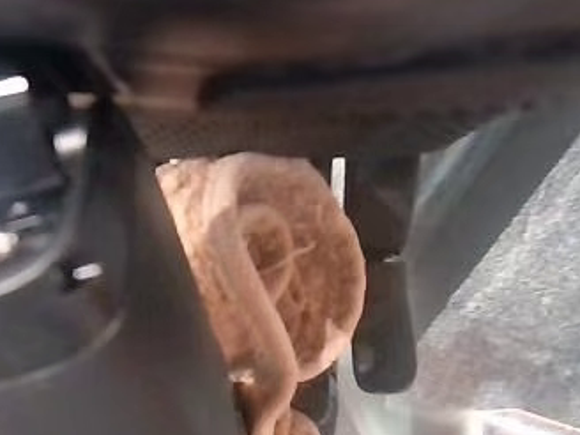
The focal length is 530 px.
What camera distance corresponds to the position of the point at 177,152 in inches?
2.97

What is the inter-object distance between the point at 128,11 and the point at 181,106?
1.3cm

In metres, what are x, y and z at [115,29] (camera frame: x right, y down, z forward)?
(-0.017, -0.017, 0.053)

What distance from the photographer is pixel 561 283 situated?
0.62 m

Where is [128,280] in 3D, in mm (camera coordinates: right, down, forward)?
(-19, 7, 60)

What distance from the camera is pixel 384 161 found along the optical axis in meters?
0.12

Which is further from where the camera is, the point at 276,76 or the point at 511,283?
the point at 511,283

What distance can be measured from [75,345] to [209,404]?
2.5 centimetres

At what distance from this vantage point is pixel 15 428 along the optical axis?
5.8 cm

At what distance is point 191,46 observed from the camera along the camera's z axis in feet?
0.18

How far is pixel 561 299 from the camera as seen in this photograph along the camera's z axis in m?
0.61

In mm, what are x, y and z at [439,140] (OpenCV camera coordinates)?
(20, -10, 78)

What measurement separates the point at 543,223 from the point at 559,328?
12.0cm

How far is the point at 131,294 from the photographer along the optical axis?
0.06 m

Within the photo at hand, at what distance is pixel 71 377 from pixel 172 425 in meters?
0.02

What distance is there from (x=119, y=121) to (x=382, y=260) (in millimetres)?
80

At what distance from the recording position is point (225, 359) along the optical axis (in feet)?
0.27

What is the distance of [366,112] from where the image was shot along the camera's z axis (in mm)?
68

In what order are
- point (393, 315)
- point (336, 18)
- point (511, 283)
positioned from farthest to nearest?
point (511, 283) → point (393, 315) → point (336, 18)

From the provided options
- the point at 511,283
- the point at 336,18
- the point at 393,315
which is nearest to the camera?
the point at 336,18

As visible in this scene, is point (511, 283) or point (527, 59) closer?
point (527, 59)
